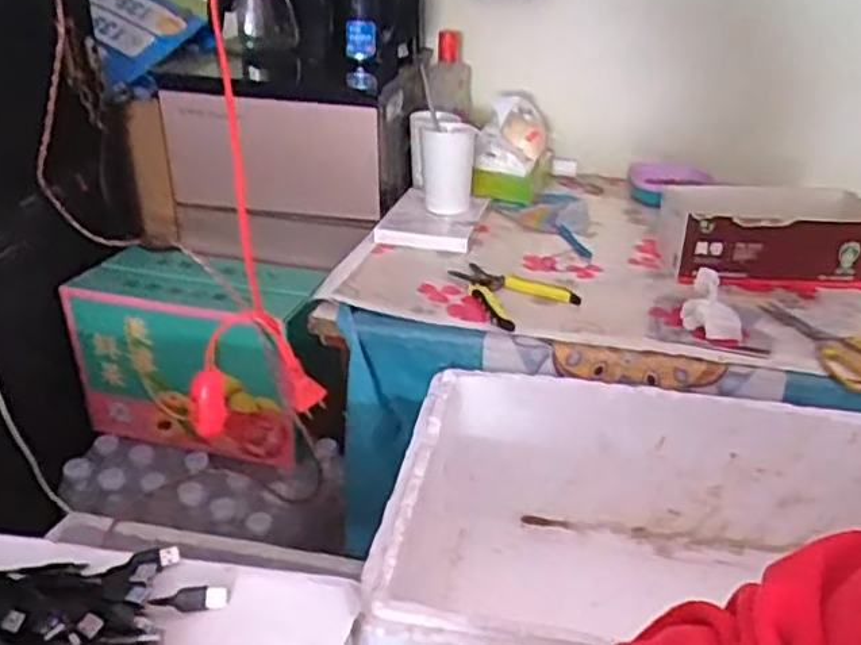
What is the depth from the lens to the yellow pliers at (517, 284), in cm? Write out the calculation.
Edge pixels: (448, 271), (579, 305)
Physical span parallel to the image plane: about 16.6 cm
Span in the image = sqrt((579 - 448)^2 + (305 - 271)^2) = 135 px
Focal length: about 790 px
Depth = focal length * physical span / span in the image = 790 * 16.6 / 135 = 97.1 cm
